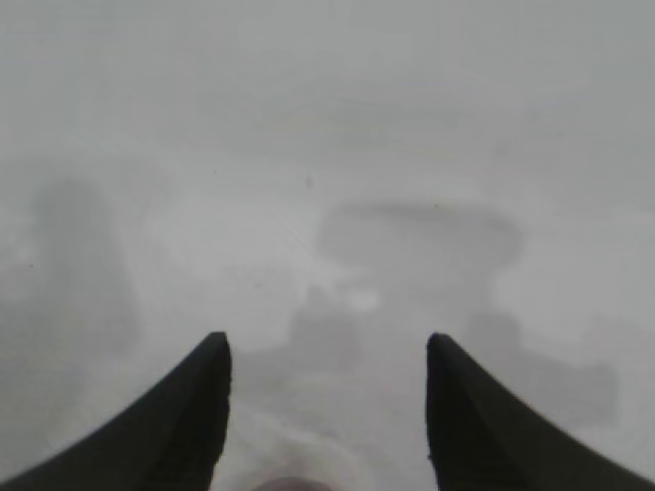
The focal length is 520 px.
Give the depth of the surface at column 211, row 253 relative to the camera.
238 mm

distance from camera to the surface at column 276, row 438?
222 mm

The surface at column 137, row 259 farther than the surface at column 474, row 384 by?
148 mm

